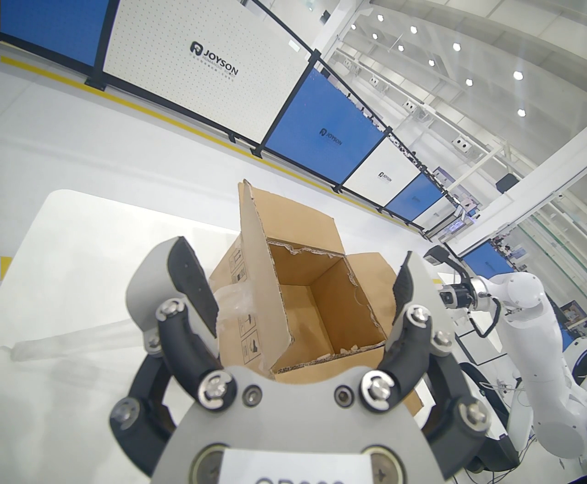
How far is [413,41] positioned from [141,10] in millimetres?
8101

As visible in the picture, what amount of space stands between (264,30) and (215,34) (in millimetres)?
387

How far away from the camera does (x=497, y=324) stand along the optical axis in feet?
1.60

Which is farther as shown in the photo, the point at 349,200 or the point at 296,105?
the point at 349,200

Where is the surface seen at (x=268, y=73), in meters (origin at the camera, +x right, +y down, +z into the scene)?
(-0.270, -1.527, 1.918)

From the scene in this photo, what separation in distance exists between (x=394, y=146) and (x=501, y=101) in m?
5.93

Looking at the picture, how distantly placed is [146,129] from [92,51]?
2.056 ft

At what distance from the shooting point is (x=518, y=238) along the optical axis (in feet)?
19.33

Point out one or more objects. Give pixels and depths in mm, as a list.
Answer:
- box (311, 292): 642 mm

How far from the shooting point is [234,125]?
7.183 ft

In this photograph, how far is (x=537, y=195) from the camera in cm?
407.6

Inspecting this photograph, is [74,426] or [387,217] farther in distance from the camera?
[387,217]

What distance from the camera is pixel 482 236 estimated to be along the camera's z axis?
483.7 cm

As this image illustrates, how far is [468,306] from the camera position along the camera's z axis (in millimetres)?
474

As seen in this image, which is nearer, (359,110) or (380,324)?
(380,324)

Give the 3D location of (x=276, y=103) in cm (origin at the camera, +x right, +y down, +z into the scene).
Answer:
(-21.6, -139.2, 215.3)

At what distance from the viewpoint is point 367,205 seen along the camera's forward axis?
3.94 meters

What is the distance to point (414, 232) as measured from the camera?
491.7 cm
